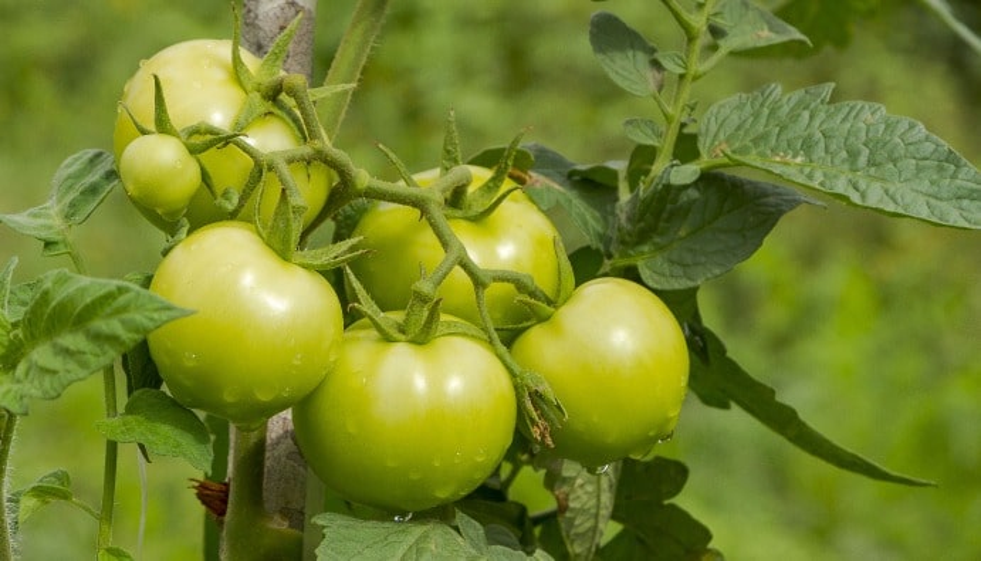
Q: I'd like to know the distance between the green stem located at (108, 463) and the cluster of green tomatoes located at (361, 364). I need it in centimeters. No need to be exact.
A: Best guess: 8 cm.
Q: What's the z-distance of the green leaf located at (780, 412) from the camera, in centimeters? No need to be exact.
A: Roughly 72 cm.
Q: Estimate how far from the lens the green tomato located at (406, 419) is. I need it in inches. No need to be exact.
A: The green tomato located at (406, 419) sits about 23 in away.
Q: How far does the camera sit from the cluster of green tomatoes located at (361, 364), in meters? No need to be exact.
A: Looks like 0.59 m.
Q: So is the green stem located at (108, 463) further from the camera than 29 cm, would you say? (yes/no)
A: yes
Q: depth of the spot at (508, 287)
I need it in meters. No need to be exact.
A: Estimated at 0.64 m.
